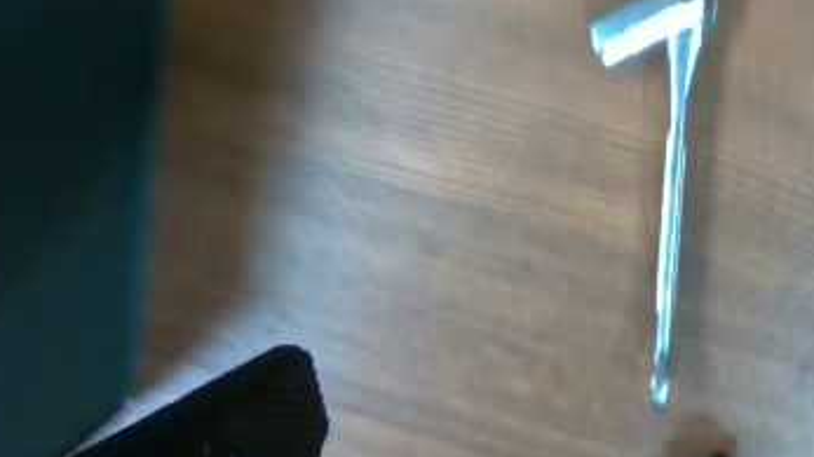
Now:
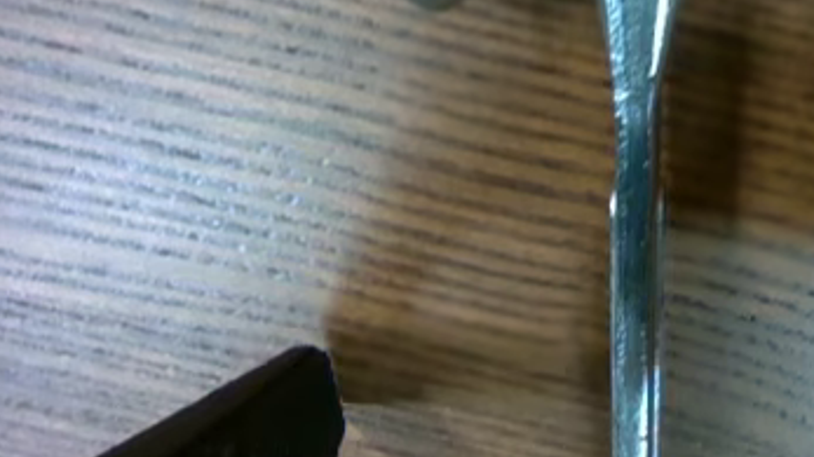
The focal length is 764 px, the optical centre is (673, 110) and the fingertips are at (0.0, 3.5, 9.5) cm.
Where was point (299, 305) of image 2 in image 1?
[527, 197]
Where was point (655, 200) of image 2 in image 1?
[683, 143]
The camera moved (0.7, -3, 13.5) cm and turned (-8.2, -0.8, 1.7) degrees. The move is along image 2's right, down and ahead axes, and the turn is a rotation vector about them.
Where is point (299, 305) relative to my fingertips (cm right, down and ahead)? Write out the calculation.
Same point in image 1: (527, 197)
Lens distortion: small
Without the rotation = (527, 197) rotated by (8.2, 0.8, -1.7) degrees = (540, 91)
Parallax in x = 540 - 299 = 241 px
Pixels from centre = 540 - 673 = -133 px
Depth = (focal length · move right - pixels from centre · move ahead) / parallax = (764 · 0.7 - (-133) · 13.5) / 241 = (534.8 - (-1795.5)) / 241 = 2330.3 / 241 = 9.7 cm
Right of the camera = (x - centre x) · depth / focal length = (299 - 673) · 9.7 / 764 = -4.7 cm
Down from the camera = (y - centre y) · depth / focal length = (305 - 110) · 9.7 / 764 = 2.5 cm
Offset = (right, down, depth) - fingertips = (-4.7, 2.5, 9.7) - (0.0, 3.5, 9.5) = (-4.7, -1.0, 0.2) cm
Between the fingers? maybe
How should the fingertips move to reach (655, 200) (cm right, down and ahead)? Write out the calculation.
Same point in image 1: (683, 143)
Lens distortion: small
Without the rotation = (683, 143) rotated by (8.2, 0.8, -1.7) degrees = (693, 33)
Parallax in y = 33 - 200 = -167 px
Pixels from centre = 33 - 110 = -77 px
Depth = (focal length · move down - pixels from centre · move ahead) / parallax = (764 · (-3) - (-77) · 13.5) / (-167) = (-2292 - (-1039.5)) / (-167) = -1252.5 / (-167) = 7.5 cm
Right of the camera = (x - centre x) · depth / focal length = (655 - 673) · 7.5 / 764 = -0.2 cm
Down from the camera = (y - centre y) · depth / focal length = (200 - 110) · 7.5 / 764 = 0.9 cm
Offset = (right, down, depth) - fingertips = (-0.2, 0.9, 7.5) - (0.0, 3.5, 9.5) = (-0.2, -2.6, -2.0) cm
Between the fingers? no
